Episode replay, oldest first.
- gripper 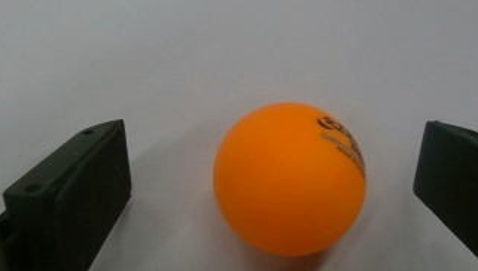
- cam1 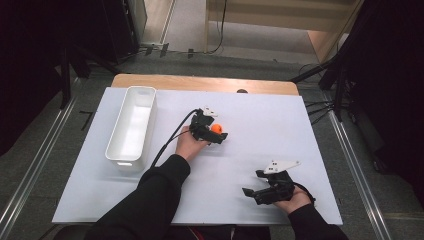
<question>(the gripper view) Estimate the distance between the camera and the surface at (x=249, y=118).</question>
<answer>It's roughly 84 millimetres from the lens.</answer>
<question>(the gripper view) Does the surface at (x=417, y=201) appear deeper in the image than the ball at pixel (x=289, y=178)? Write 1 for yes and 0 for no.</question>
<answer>1</answer>
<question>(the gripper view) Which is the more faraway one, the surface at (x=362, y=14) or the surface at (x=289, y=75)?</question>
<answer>Probably the surface at (x=362, y=14).</answer>
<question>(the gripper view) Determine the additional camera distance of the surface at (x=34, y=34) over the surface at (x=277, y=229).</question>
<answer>52 millimetres.</answer>
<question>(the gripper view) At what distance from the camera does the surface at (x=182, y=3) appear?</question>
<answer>The surface at (x=182, y=3) sits about 147 millimetres away.</answer>
